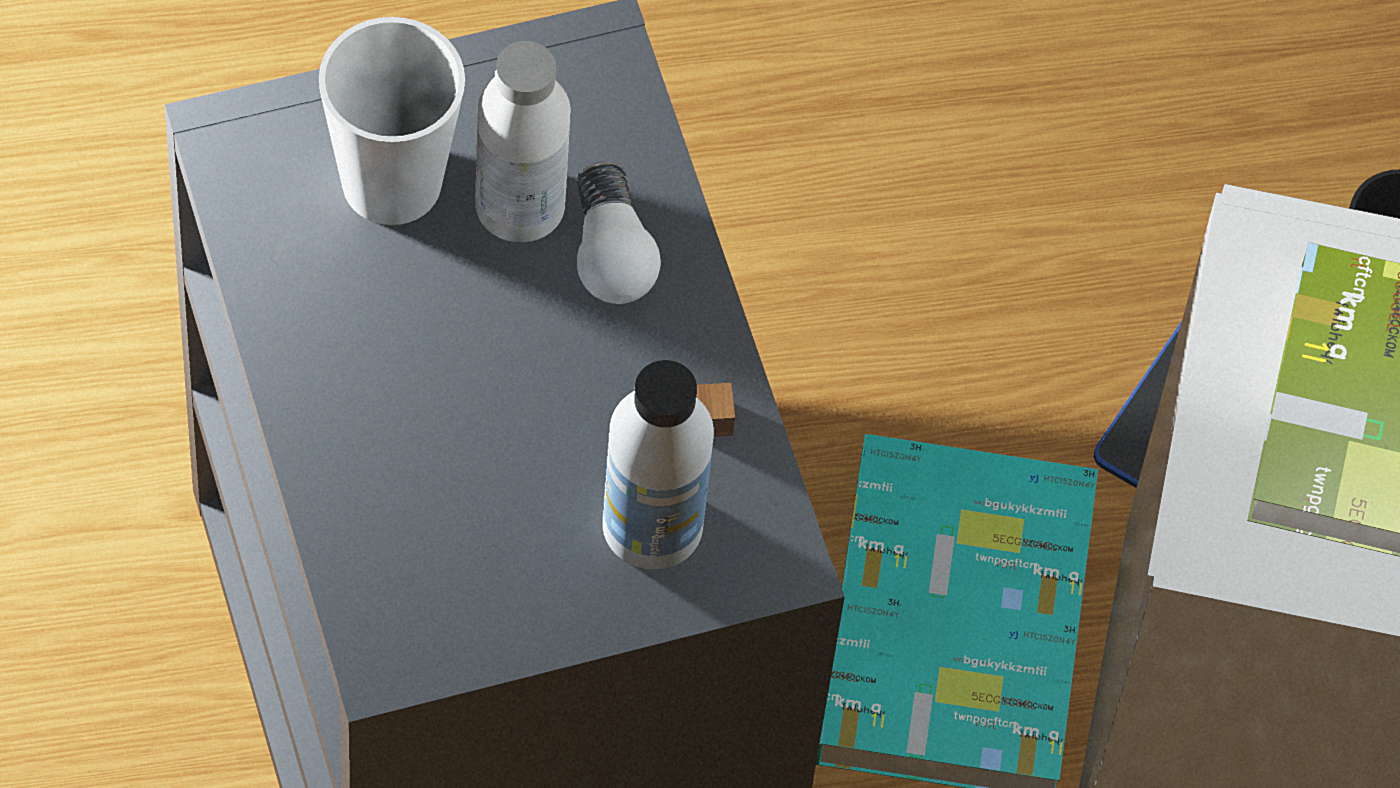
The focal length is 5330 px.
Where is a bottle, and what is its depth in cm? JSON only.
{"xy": [658, 469], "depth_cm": 258.3}
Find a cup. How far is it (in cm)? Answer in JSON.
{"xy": [391, 115], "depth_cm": 276.3}
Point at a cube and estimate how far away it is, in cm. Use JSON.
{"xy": [718, 406], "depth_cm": 269.8}
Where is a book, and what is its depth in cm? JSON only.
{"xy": [958, 616], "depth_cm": 313.3}
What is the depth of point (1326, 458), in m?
2.756
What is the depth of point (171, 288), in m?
3.245
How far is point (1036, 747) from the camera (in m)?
3.096
